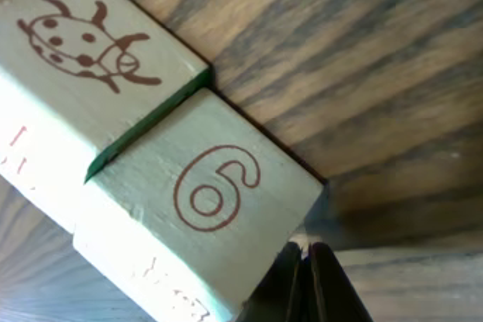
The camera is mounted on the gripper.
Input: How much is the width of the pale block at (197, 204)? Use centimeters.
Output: 3.1
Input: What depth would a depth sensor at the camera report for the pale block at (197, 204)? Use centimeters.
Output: 7.7
